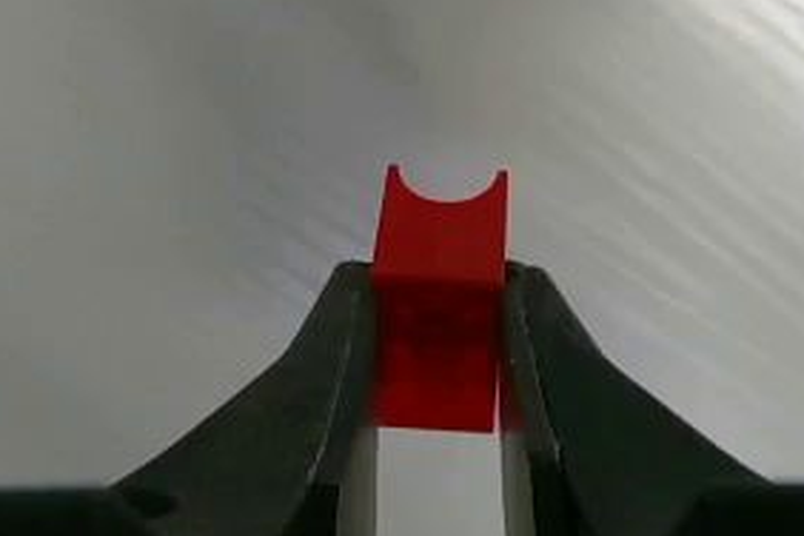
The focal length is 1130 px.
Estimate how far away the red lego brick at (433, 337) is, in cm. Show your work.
Actual span ≈ 2.7 cm
Endpoints: (429, 429), (441, 204)
Span in pixels = √((441 - 429)² + (429 - 204)²) = 225 px
Depth = focal length · actual span / span in pixels = 1130 · 2.7 / 225 = 13.6 cm
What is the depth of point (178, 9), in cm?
17.9
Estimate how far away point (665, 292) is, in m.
0.19
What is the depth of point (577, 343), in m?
0.11
